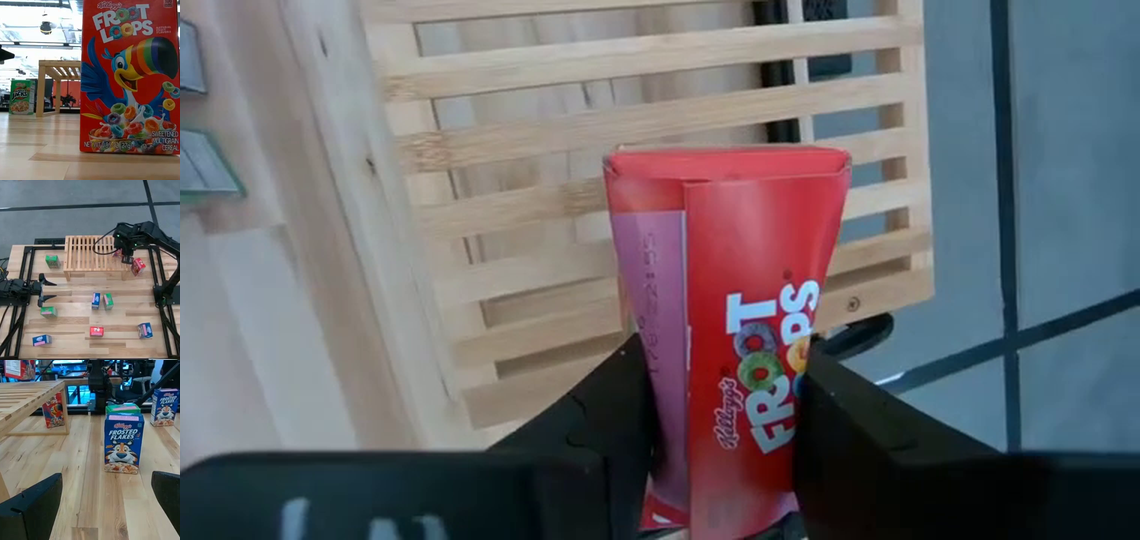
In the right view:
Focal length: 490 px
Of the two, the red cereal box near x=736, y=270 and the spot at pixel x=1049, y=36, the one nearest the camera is the red cereal box near x=736, y=270.
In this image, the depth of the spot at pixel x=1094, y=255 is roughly 67.2 in.
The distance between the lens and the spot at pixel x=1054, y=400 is 68.9 in.
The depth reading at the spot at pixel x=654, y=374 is 3.3 in.
